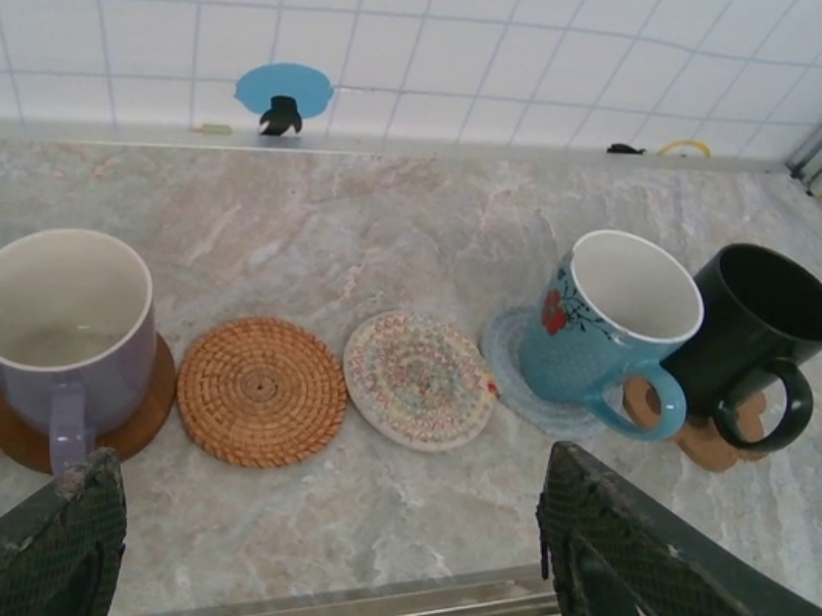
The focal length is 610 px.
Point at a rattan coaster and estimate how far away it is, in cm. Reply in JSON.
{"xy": [260, 392], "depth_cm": 38.2}
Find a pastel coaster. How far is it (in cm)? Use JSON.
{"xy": [420, 378], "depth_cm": 40.8}
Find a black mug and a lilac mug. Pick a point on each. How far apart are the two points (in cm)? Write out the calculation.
Black mug: pixel (760, 336), depth ~ 36.1 cm
Lilac mug: pixel (61, 328), depth ~ 36.2 cm
Offset in the image plane ~ 42.0 cm
Depth offset = 36.2 - 36.1 = 0.1 cm
Distance = sqrt(offset in the image plane**2 + depth offset**2) = sqrt(42.0**2 + 0.1**2) = 42.0 cm
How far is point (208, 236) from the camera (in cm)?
46.8
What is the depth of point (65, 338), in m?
0.36
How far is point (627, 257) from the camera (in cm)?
38.4
